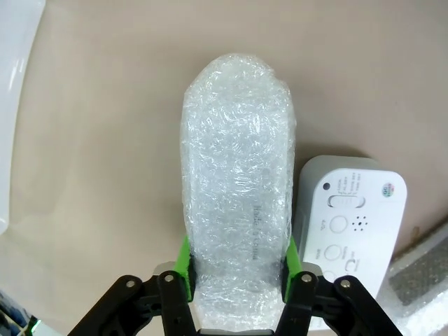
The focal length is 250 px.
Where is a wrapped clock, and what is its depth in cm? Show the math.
Location: (238, 161)
Edge pixels: (182, 190), (292, 194)
Size in the image = sqrt((292 - 182)**2 + (194 - 190)**2) = 110 px
True size ~ 5.3 cm
Distance from the camera = focal length * true size / size in the image = 250 * 5.3 / 110 = 12.0 cm
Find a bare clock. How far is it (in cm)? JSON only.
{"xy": [350, 217], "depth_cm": 14.6}
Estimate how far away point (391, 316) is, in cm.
14.3
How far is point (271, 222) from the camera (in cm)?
11.9
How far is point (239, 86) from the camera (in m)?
0.108
